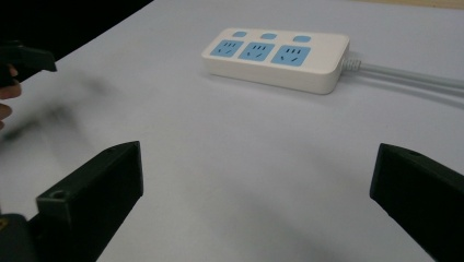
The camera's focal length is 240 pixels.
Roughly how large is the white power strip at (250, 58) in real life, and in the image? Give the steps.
Actual size ≈ 16.4 cm
Edge pixels: (201, 55), (341, 64)
Size in pixels = √((341 − 201)² + (64 − 55)²) = 140 px
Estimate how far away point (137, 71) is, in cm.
38.0
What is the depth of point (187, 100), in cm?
30.0
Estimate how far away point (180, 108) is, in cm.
29.5
